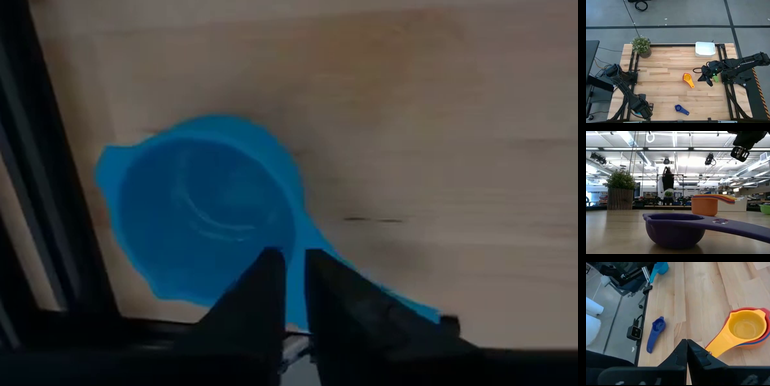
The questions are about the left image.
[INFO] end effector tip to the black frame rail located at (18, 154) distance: 0.156 m
